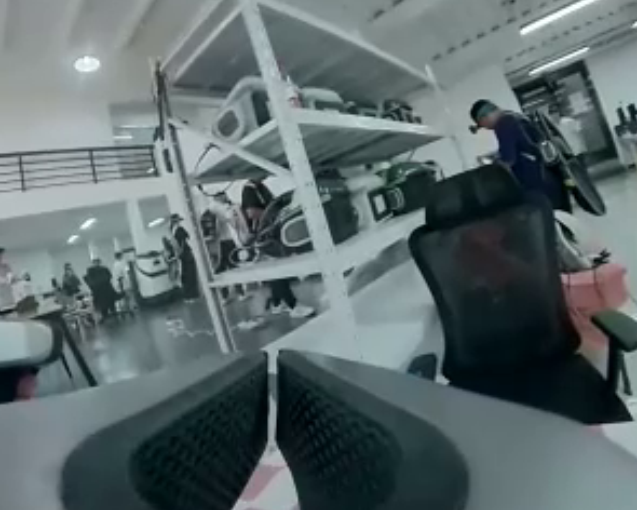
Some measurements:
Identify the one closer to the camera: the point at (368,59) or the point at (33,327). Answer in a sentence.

Looking at the point at (368,59) and the point at (33,327), the camera sits closer to the point at (33,327).

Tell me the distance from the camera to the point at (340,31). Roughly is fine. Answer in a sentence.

Seen from the camera, the point at (340,31) lies at a depth of 118 centimeters.

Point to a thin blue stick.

I can't find the thin blue stick in this picture.

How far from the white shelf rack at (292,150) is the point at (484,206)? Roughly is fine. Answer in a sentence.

Taking depth into account, the point at (484,206) and the white shelf rack at (292,150) are 72 centimeters apart.

